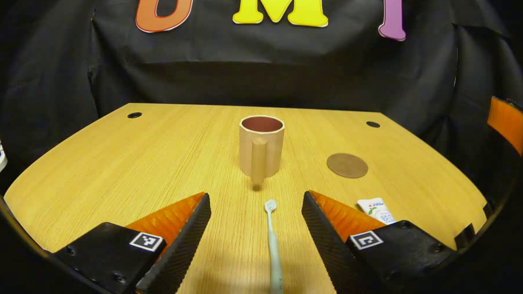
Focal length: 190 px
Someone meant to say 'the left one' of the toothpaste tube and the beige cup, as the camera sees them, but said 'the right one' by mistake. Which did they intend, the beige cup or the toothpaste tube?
the beige cup
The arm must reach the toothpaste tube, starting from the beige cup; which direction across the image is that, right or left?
right
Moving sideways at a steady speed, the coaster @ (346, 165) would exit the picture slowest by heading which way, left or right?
left
